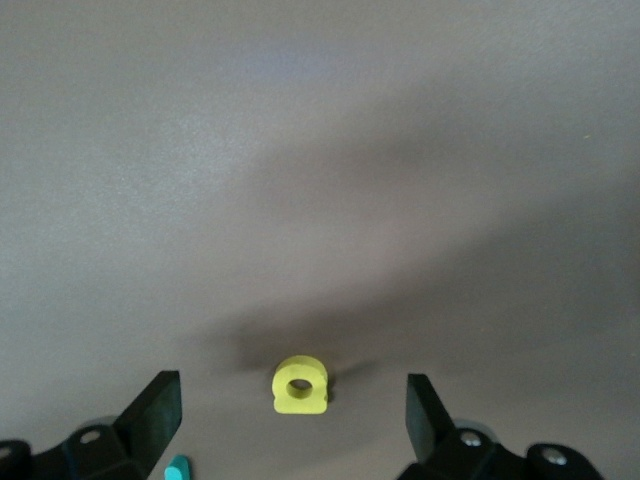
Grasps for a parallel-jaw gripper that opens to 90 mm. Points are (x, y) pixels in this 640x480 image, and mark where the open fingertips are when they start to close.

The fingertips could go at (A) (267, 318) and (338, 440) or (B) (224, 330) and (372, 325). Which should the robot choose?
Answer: A

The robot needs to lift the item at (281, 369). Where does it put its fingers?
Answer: [[250, 379], [351, 381]]

